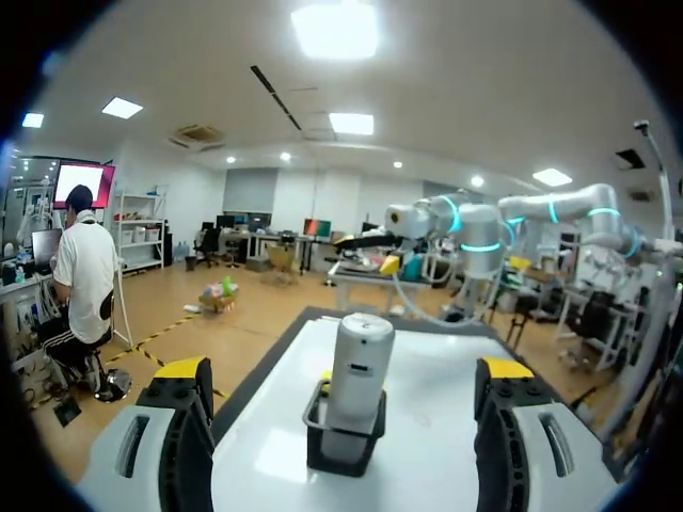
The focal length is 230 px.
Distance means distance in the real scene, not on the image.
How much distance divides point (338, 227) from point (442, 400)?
476.7 centimetres

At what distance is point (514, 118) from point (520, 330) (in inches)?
92.61

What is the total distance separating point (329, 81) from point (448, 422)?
2.727m

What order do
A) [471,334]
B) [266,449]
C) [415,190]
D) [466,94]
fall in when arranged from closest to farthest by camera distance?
[266,449] → [471,334] → [466,94] → [415,190]

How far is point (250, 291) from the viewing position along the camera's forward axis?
125.28 inches

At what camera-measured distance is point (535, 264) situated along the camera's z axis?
3432mm

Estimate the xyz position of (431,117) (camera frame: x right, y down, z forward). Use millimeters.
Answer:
(1091, -1883, 2324)

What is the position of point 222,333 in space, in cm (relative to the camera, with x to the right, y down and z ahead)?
(-118.0, 66.0, 184.6)

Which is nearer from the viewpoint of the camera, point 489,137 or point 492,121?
point 492,121

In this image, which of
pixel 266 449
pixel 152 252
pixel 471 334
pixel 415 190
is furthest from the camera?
pixel 415 190

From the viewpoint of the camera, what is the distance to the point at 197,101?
1875mm

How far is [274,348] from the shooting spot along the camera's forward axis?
0.472 metres

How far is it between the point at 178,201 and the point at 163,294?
9.019 feet

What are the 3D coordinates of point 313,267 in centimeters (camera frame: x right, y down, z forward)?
(-74.3, 7.4, 496.3)

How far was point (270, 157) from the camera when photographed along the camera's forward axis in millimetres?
4359

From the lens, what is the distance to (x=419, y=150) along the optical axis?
348.7cm

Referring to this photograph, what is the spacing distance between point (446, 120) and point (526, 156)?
5.025 ft

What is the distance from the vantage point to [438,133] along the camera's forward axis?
2725 millimetres

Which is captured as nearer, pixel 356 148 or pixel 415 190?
pixel 356 148

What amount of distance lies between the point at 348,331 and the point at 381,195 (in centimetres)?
496.8

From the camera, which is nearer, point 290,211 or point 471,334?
point 471,334

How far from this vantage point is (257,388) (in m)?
0.323

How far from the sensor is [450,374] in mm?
417
